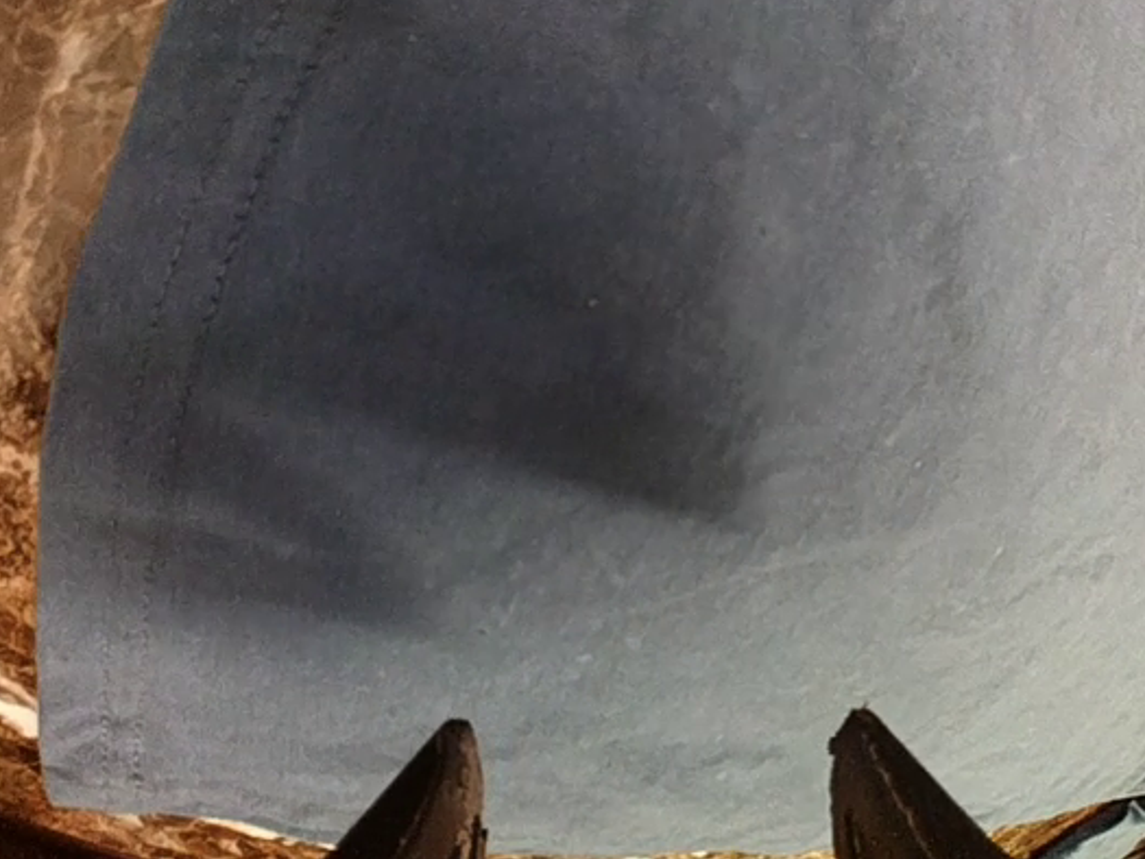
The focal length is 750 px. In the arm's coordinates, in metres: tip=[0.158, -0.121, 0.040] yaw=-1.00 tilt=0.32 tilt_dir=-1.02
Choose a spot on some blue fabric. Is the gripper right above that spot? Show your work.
Blue fabric: pixel (725, 267)
Where the gripper would land: (600, 612)
Error right in the image ≈ 0.021 m
Error up in the image ≈ 0.057 m
Image right, in the arm's axes = (cos(yaw), sin(yaw)) = (cos(-1.00), sin(-1.00)) = (0.540, -0.841)
Image up, in the arm's axes = (-sin(yaw), cos(yaw)) = (0.841, 0.540)
Move = error right × image right + error up × image up = 0.021 × (0.540, -0.841) + 0.057 × (0.841, 0.540) = (0.059, 0.013) m
Target = tip + move = (0.158, -0.121) + (0.059, 0.013) = (0.217, -0.108) m
Distance to move = √(0.059² + 0.013²) = 0.060 m
Lined up (within 0.02 m)? 0.060 ≥ 0.02, so no
